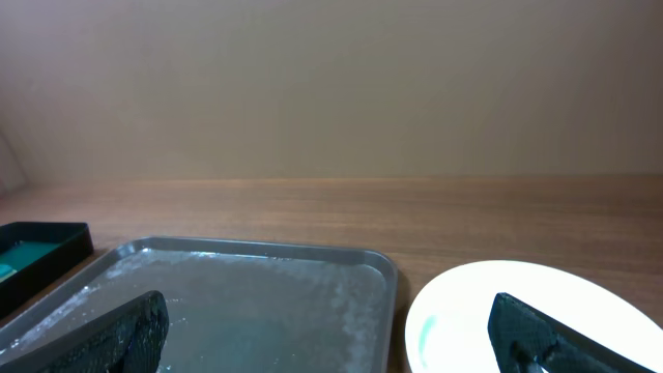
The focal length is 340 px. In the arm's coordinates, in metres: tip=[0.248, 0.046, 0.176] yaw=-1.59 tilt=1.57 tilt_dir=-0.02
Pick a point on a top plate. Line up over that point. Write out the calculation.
Top plate: pixel (549, 293)
Where the gripper would land: below the image
Offset right in the image ≈ 0.184 m
Offset up in the image ≈ 0.168 m
Image right, in the arm's axes = (cos(yaw), sin(yaw)) = (cos(-1.59), sin(-1.59)) = (-0.019, -1.000)
Image up, in the arm's axes = (-sin(yaw), cos(yaw)) = (1.000, -0.019)
Move = offset right × image right + offset up × image up = 0.184 × (-0.019, -1.000) + 0.168 × (1.000, -0.019) = (0.165, -0.187) m
Target = tip + move = (0.248, 0.046) + (0.165, -0.187) = (0.413, -0.141) m
Length of the move = √(0.165² + (-0.187)²) = 0.249 m
Lined up already (within 0.02 m)? 0.249 ≥ 0.02, so no
